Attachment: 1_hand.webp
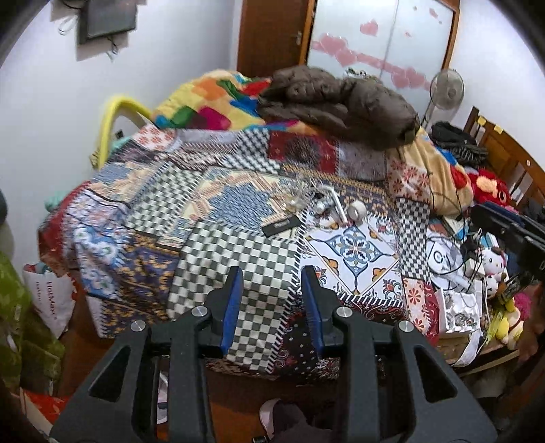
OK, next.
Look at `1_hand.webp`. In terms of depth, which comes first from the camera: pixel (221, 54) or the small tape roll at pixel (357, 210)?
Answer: small tape roll at pixel (357, 210)
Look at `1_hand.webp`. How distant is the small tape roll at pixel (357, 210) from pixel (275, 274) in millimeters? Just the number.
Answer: 203
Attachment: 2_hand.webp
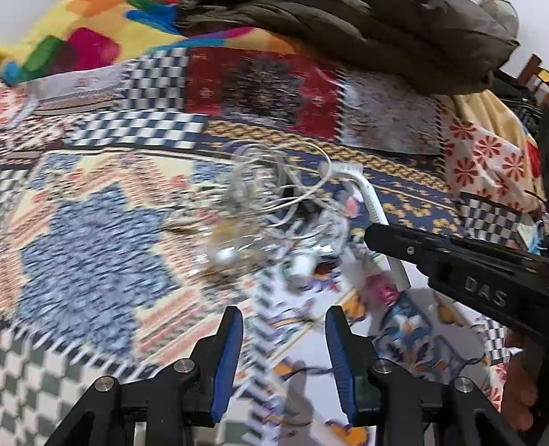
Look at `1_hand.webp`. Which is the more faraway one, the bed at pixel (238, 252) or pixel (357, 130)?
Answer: pixel (357, 130)
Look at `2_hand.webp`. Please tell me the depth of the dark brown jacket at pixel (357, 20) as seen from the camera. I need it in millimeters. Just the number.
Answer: 264
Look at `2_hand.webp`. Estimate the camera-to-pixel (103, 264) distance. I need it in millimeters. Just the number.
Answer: 157
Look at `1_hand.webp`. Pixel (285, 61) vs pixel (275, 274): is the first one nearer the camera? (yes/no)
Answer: no
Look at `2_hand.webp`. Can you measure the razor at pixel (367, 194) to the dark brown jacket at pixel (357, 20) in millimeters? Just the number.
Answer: 254
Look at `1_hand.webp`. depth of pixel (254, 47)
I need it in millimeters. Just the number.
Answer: 2037
